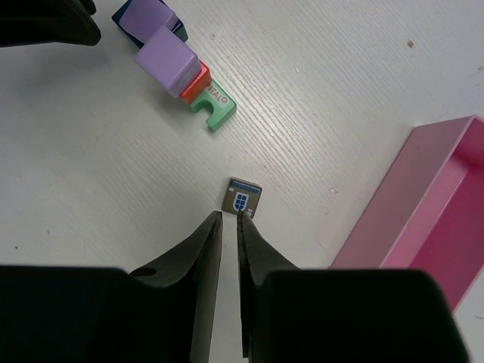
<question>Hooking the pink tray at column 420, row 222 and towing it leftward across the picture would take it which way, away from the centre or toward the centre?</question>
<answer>Toward the centre</answer>
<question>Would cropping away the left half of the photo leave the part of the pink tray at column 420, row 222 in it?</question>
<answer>Yes</answer>
